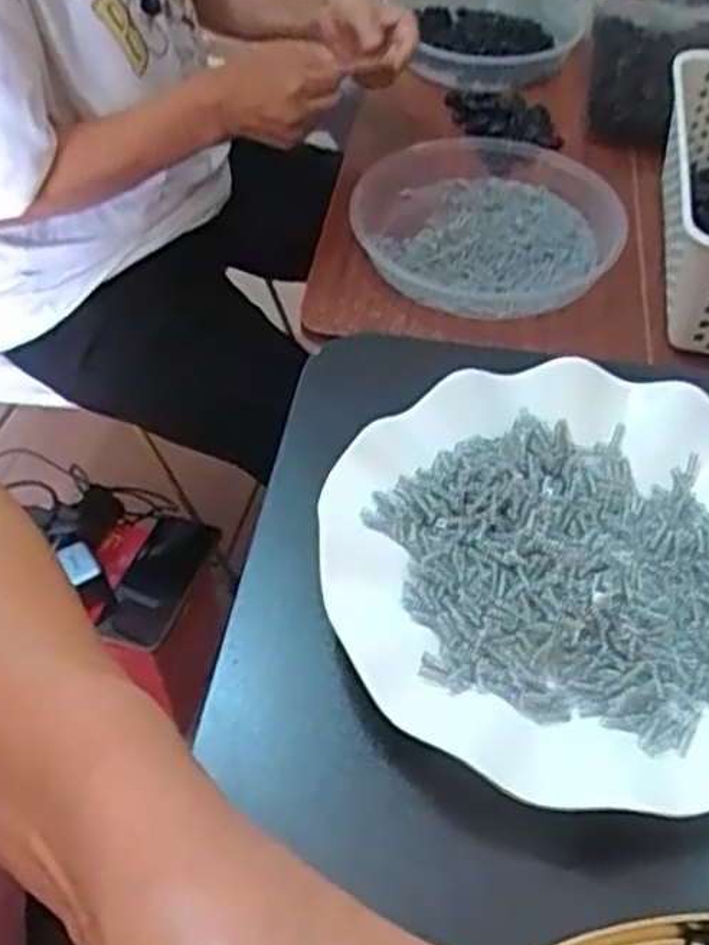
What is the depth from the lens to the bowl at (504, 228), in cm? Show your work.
Edges: (351, 228), (627, 228)
Actual size across the view ≈ 24.7 cm
Apparent size = 627 - 351 = 276 px
Focal length ≈ 930 px
Distance = focal length * actual size / apparent size = 930 * 24.7 / 276 = 83.2 cm
